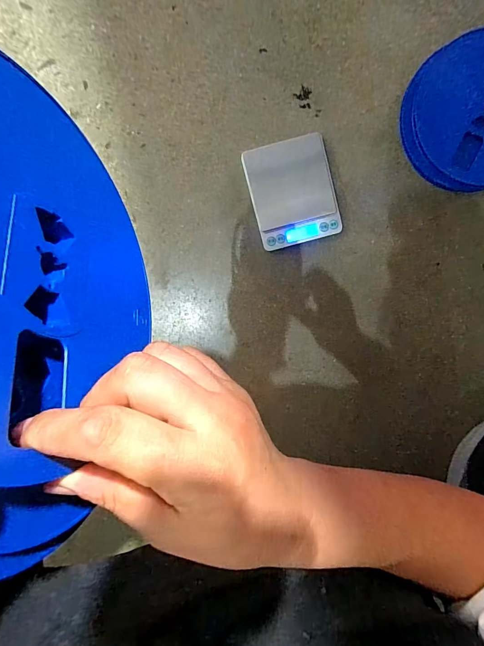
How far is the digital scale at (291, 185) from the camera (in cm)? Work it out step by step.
Opposite edges: (279, 141), (305, 242)
Real size ≈ 13.2 cm
Apparent size = sqrt((305 - 279)^2 + (242 - 141)^2) = 104 px
Focal length ≈ 340 px
Distance from the camera = focal length * real size / apparent size = 340 * 13.2 / 104 = 43.2 cm
